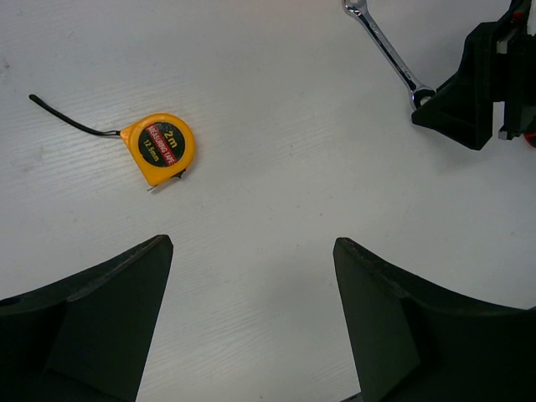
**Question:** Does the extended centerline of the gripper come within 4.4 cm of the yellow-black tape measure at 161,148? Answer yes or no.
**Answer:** No

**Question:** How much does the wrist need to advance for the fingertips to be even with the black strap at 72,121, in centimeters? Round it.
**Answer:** Approx. 16 cm

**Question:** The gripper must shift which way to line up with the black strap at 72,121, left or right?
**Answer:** Left

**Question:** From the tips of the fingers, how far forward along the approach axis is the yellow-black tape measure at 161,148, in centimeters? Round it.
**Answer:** Approx. 14 cm

